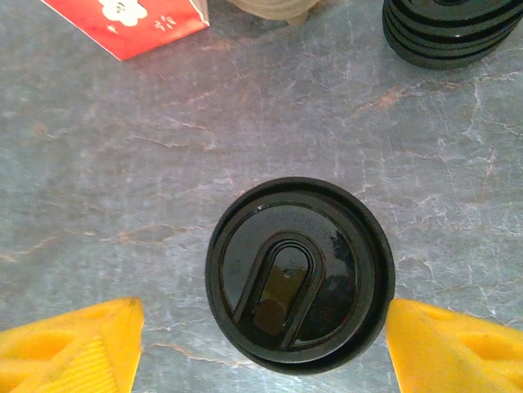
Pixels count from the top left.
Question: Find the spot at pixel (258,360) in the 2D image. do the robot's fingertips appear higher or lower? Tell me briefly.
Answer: The robot's fingertips are higher in the 2D image.

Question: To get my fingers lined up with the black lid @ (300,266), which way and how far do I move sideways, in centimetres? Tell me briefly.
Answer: Approximately 1.5 centimeters right.

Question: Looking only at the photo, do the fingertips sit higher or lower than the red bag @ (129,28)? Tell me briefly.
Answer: In the photo, the fingertips appear lower than the red bag @ (129,28).

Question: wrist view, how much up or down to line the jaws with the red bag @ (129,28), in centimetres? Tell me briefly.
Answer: 8.2 centimeters up in the wrist view.

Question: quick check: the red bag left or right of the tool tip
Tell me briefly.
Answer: Left, no doubt.

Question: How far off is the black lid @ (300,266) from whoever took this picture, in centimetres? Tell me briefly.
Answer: Estimated at 13.4 centimeters.

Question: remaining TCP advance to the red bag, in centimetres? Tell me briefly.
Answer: About 26.7 centimeters, forward only.

